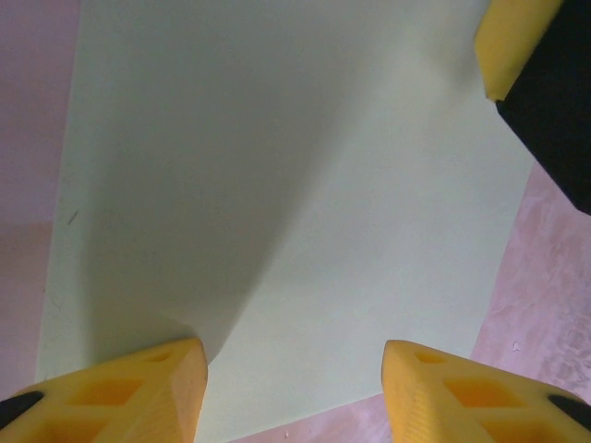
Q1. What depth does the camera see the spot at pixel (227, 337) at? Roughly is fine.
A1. Seen from the camera, the spot at pixel (227, 337) lies at a depth of 10 cm.

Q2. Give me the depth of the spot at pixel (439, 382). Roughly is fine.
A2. The camera is separated from the spot at pixel (439, 382) by 7 cm.

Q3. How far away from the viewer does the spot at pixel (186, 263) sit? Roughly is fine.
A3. The distance between the lens and the spot at pixel (186, 263) is 9 cm.

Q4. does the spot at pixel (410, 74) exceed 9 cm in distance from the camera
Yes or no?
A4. yes

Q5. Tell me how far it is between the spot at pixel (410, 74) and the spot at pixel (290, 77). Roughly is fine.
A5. Straight-line distance, the spot at pixel (410, 74) to the spot at pixel (290, 77): 5 cm.

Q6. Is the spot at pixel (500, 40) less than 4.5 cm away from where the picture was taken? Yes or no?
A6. no

